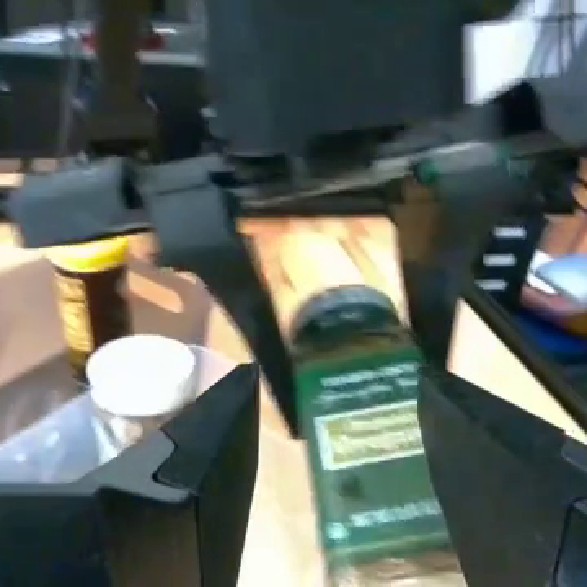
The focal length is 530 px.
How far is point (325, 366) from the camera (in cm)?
16.3
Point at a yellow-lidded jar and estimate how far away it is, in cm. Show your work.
Position in the image: (90, 261)
Edge pixels: (61, 316), (126, 301)
Size in the image = √((126 - 61)² + (316 - 301)²) = 67 px
Physical size ≈ 4.3 cm
Distance from the camera = focal length × physical size / size in the image = 530 × 4.3 / 67 = 34.0 cm
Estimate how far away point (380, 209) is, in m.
0.717
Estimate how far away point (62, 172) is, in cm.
14.2
